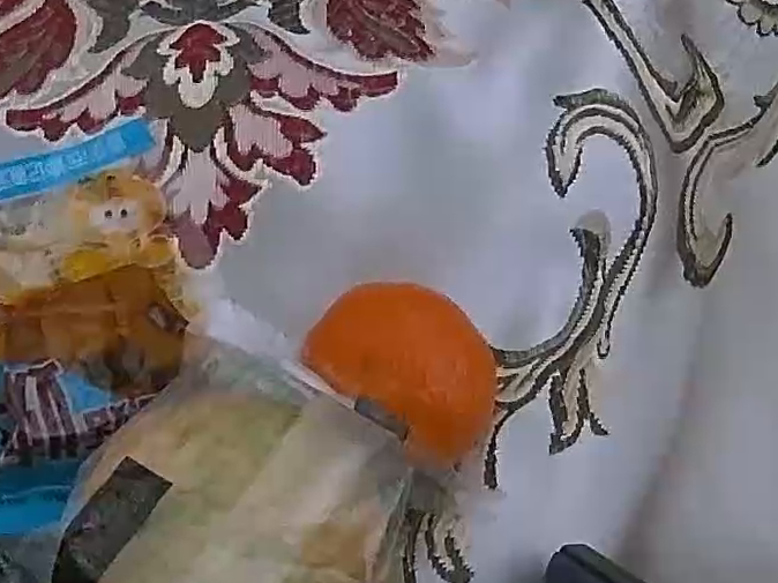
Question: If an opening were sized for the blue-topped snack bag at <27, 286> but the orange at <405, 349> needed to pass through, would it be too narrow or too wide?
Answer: too wide

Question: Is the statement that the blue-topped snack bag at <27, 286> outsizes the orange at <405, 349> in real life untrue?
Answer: no

